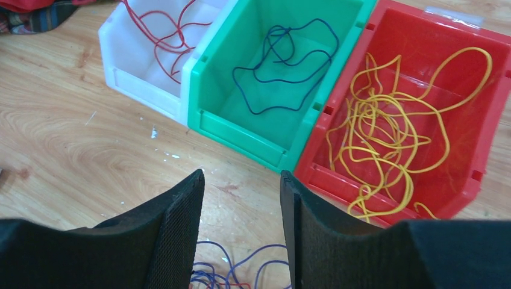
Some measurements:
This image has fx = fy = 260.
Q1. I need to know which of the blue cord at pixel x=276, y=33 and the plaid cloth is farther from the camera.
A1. The plaid cloth.

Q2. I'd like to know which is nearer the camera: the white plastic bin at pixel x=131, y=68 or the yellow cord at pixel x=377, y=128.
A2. The yellow cord.

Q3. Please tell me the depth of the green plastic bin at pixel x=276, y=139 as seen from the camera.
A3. 28.6 cm.

